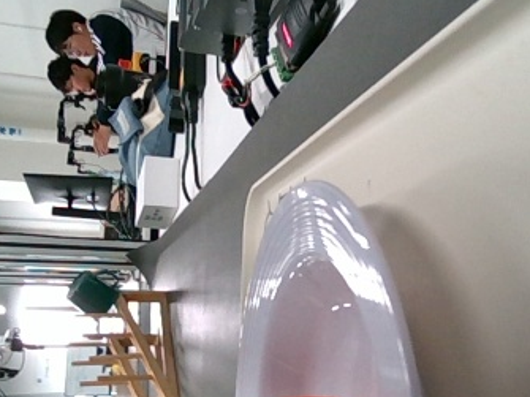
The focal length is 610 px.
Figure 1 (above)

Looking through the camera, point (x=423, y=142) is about 22.7 cm away.
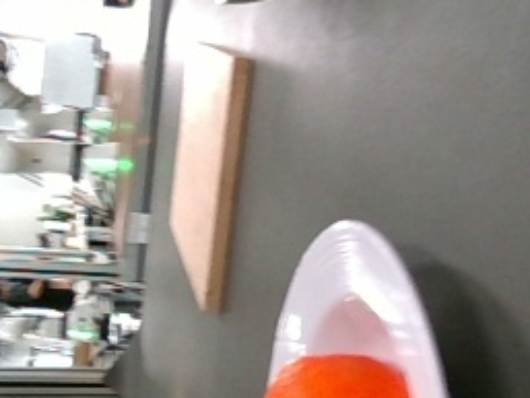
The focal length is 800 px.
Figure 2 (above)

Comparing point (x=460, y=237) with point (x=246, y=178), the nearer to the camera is point (x=460, y=237).
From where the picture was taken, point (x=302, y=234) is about 50.1 cm away.
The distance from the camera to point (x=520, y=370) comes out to 25.0 cm.
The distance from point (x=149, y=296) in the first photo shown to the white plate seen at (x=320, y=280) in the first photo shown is 87.5 cm.
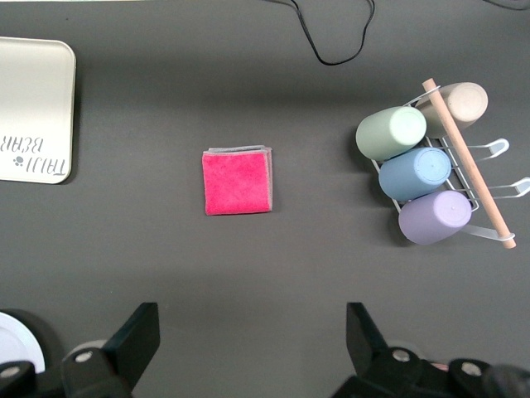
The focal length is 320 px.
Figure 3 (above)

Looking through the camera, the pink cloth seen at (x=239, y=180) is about 58.2 cm away.
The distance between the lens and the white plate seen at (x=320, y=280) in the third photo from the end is 29.0 cm.
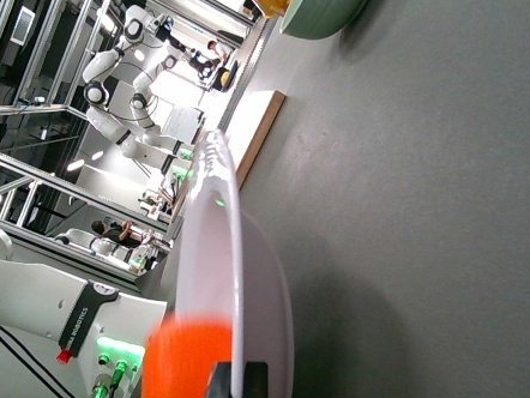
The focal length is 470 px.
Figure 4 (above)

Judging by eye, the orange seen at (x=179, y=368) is 17.9 cm from the camera.
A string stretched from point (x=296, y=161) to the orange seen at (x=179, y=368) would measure 27.2 cm.
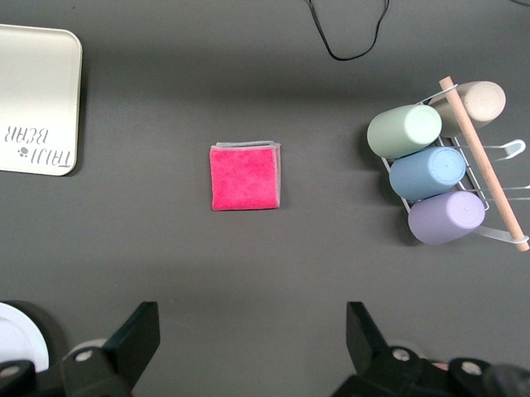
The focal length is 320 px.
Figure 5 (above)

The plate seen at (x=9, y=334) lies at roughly 61.9 cm from the camera.
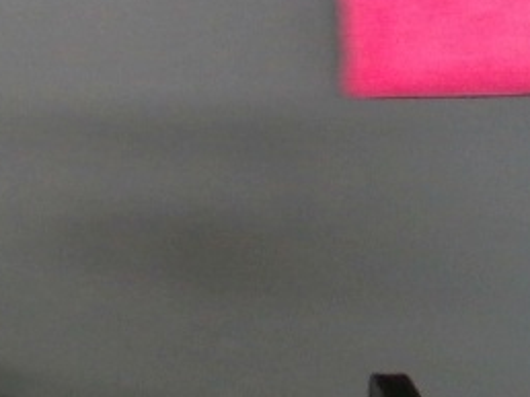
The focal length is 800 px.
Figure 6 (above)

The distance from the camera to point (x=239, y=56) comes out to 49.5 cm.
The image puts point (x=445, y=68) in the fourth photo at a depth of 23.4 cm.
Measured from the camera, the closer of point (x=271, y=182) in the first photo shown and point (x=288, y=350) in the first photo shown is point (x=288, y=350) in the first photo shown.
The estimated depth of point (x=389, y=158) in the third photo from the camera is 50.9 cm.
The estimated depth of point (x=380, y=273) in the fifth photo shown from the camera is 59.3 cm.
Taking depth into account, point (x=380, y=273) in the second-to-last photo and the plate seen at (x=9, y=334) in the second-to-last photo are 72.3 cm apart.
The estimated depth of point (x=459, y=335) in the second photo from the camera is 29.4 cm.
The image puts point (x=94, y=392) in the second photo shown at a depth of 139.9 cm.
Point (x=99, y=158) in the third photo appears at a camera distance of 60.7 cm.
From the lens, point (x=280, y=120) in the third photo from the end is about 58.9 cm away.
